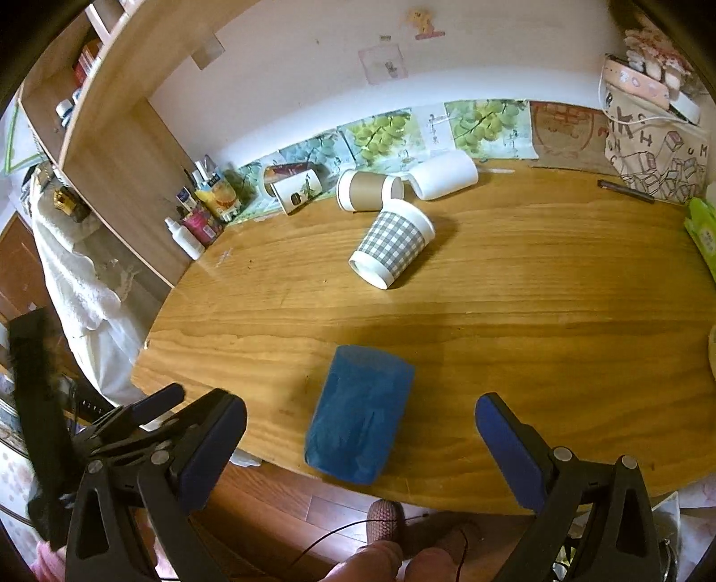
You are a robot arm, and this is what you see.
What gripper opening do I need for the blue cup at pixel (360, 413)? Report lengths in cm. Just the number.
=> 6.5
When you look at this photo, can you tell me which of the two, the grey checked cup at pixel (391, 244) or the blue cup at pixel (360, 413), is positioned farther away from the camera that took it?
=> grey checked cup
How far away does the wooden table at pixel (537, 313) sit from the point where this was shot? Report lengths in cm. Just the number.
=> 23.1
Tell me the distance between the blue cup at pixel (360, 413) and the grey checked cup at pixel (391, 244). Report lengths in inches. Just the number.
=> 6.7
